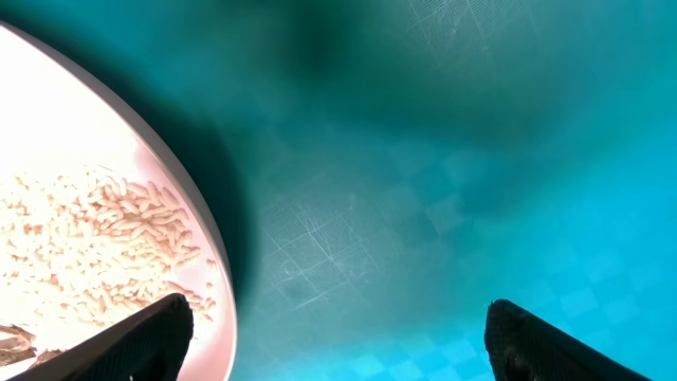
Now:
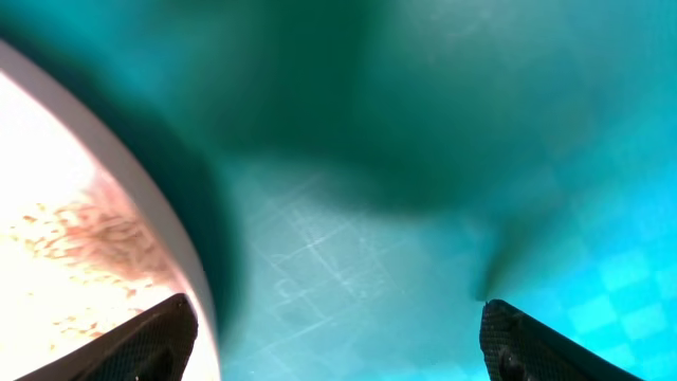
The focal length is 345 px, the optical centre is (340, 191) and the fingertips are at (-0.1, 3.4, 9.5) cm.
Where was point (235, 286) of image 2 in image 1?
[248, 264]
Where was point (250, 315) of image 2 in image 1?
[260, 290]
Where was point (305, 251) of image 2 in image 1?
[305, 237]
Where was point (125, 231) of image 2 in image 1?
[167, 215]
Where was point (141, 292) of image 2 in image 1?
[174, 267]
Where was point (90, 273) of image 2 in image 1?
[138, 250]
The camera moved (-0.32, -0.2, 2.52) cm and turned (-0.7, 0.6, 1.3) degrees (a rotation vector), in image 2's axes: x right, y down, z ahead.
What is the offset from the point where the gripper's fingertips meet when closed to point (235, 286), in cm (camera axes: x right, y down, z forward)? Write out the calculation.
Same point in image 1: (248, 264)
Lens distortion: small
Without the rotation = (248, 264) rotated by (0.7, -0.6, -1.3) degrees = (246, 262)
Parallax in y = 262 − 286 = -24 px
Pixels from centre = 262 − 191 = 71 px
Depth = (focal length × move down − pixels from centre × move ahead) / parallax = (345 × (-0.2) − 71 × 2.52) / (-24) = (-69 − 178.92) / (-24) = -247.92 / (-24) = 10.3 cm
Right of the camera = (x − centre x) × depth / focal length = (235 − 340) × 10.3 / 345 = -3.1 cm
Down from the camera = (y − centre y) × depth / focal length = (286 − 191) × 10.3 / 345 = 2.8 cm
Offset = (right, down, depth) − fingertips = (-3.1, 2.8, 10.3) − (-0.1, 3.4, 9.5) = (-3.0, -0.6, 0.8) cm
Between the fingers? maybe
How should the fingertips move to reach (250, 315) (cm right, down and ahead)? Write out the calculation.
Same point in image 1: (260, 290)
Lens distortion: small
Without the rotation = (260, 290) rotated by (0.7, -0.6, -1.3) degrees = (259, 288)
Parallax in y = 288 − 315 = -27 px
Pixels from centre = 288 − 191 = 97 px
Depth = (focal length × move down − pixels from centre × move ahead) / parallax = (345 × (-0.2) − 97 × 2.52) / (-27) = (-69 − 244.44) / (-27) = -313.44 / (-27) = 11.6 cm
Right of the camera = (x − centre x) × depth / focal length = (250 − 340) × 11.6 / 345 = -3.0 cm
Down from the camera = (y − centre y) × depth / focal length = (315 − 191) × 11.6 / 345 = 4.2 cm
Offset = (right, down, depth) − fingertips = (-3.0, 4.2, 11.6) − (-0.1, 3.4, 9.5) = (-2.9, 0.8, 2.1) cm
Between the fingers? maybe
